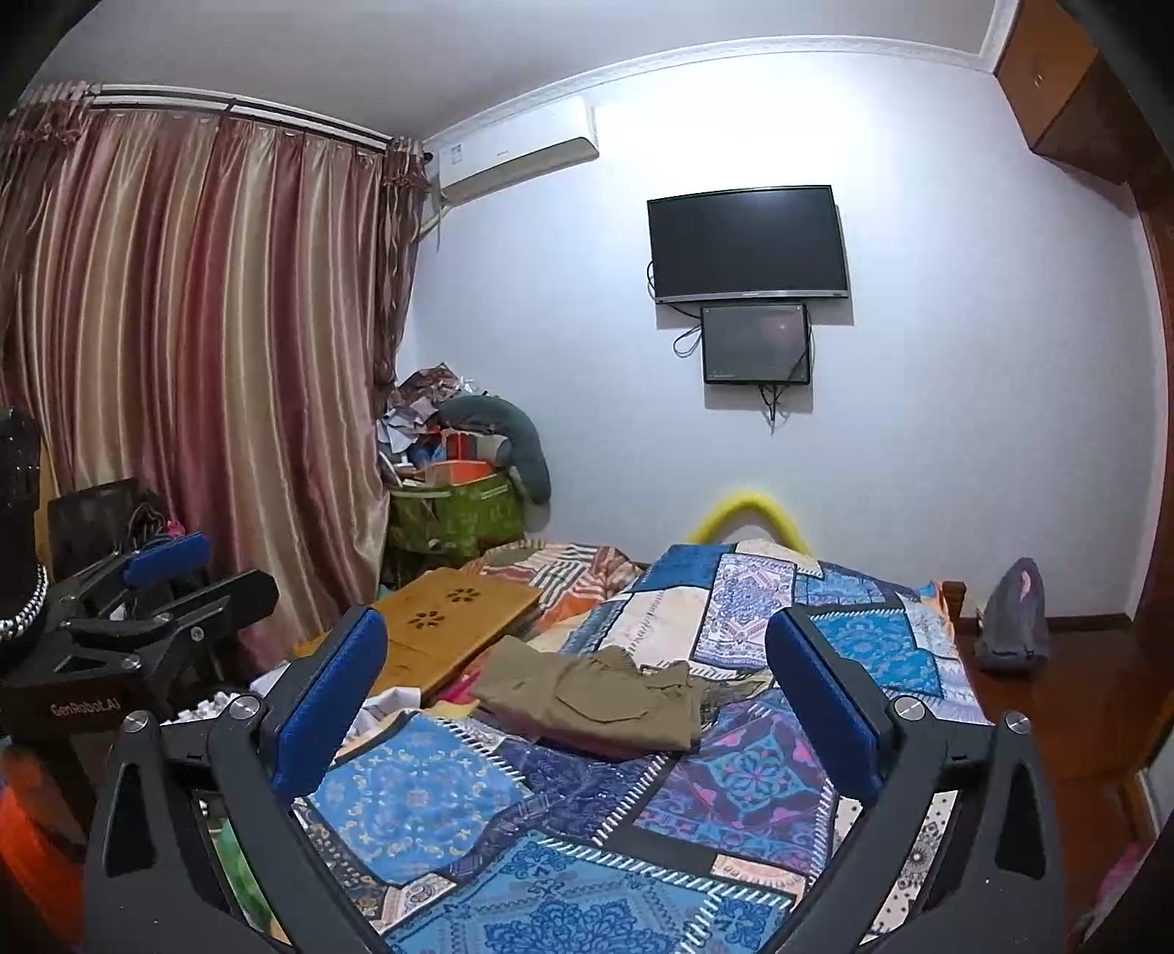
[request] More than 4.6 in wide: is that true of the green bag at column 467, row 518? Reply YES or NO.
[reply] YES.
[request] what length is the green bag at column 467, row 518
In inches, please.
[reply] 23.8 in.
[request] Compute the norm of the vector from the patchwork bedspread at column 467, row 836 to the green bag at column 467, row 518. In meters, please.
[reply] 1.454 m.
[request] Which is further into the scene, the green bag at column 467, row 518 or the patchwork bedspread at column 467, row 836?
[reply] The green bag.
